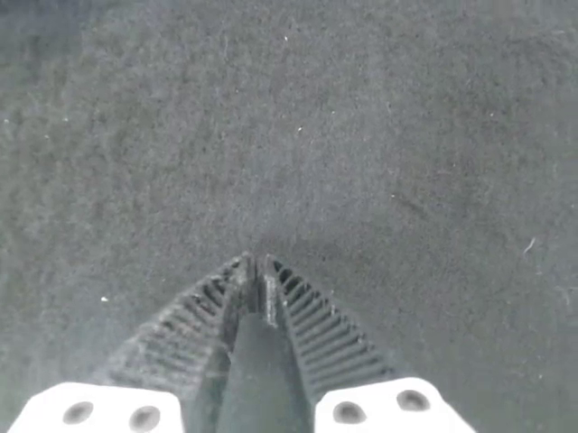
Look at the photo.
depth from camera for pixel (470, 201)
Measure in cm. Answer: 15.1
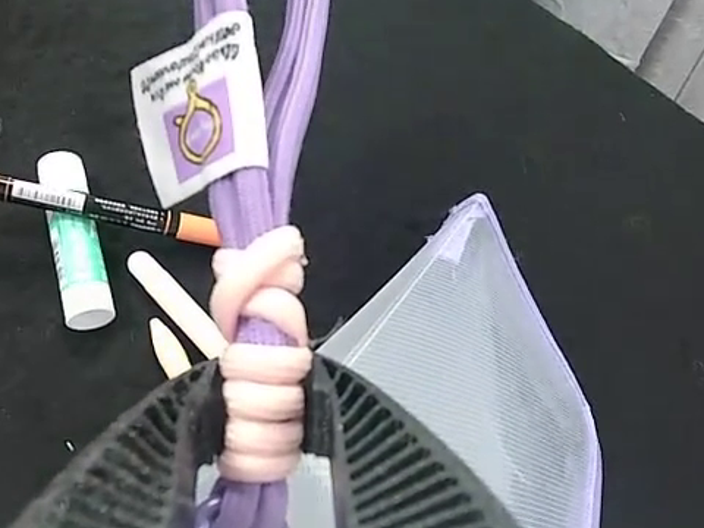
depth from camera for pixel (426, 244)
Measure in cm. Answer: 34.1
